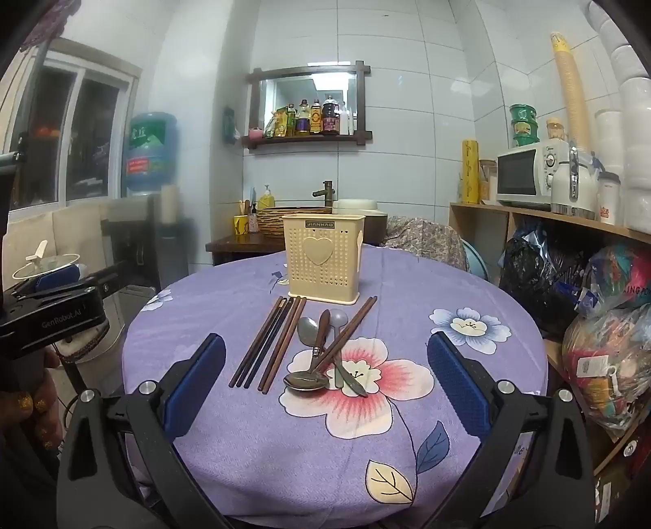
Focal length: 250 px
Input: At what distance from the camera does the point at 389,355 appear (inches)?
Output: 11.7 inches.
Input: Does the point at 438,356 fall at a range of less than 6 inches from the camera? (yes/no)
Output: Yes.
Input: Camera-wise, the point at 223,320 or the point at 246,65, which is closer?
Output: The point at 223,320.
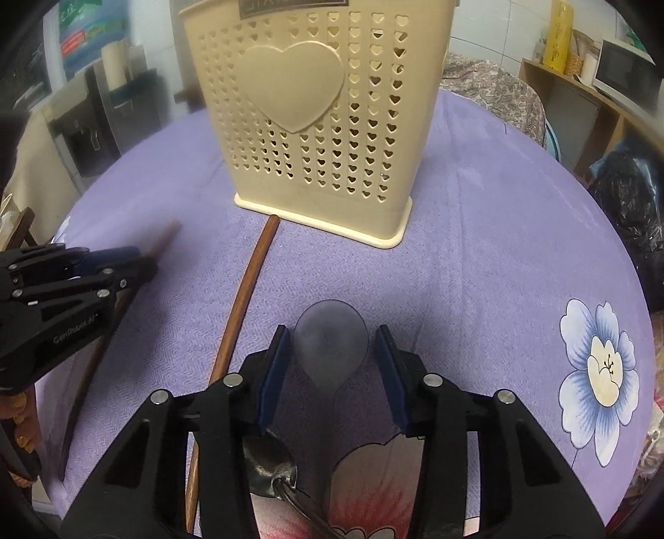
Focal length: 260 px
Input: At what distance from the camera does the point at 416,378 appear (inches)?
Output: 3.1 inches.
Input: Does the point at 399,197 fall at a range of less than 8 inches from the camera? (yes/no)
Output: Yes.
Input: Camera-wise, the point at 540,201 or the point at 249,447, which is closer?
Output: The point at 249,447.
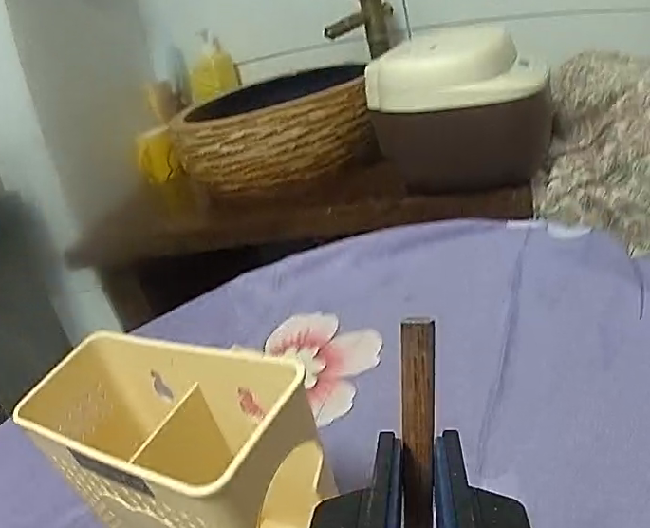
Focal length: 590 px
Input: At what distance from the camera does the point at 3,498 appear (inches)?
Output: 16.6 inches.
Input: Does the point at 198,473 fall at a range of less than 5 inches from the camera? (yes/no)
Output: No.
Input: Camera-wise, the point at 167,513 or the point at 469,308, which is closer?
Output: The point at 167,513.
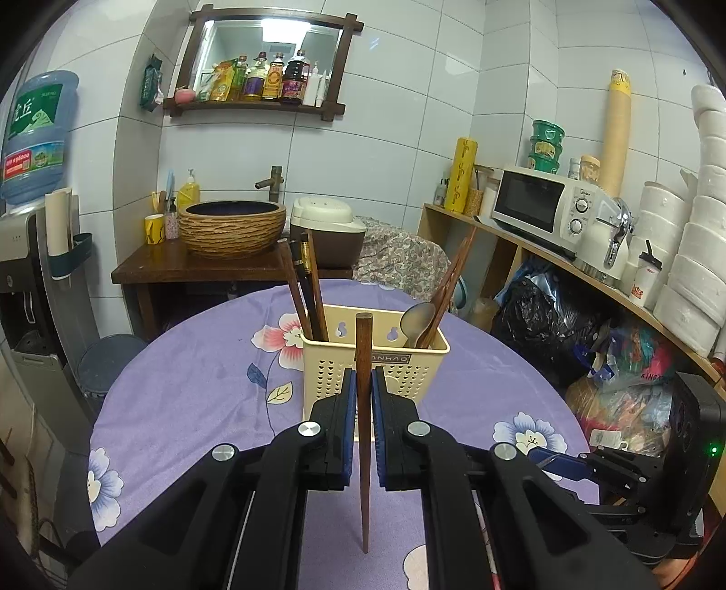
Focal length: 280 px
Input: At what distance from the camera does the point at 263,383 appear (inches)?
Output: 14.7 inches.
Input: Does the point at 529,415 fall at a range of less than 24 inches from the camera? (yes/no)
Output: Yes.
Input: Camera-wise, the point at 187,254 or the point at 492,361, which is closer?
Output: The point at 492,361.
